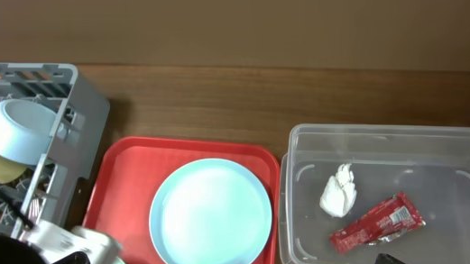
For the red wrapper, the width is 4.5 centimeters.
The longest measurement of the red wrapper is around 13.3 centimeters.
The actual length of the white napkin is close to 7.5 centimeters.
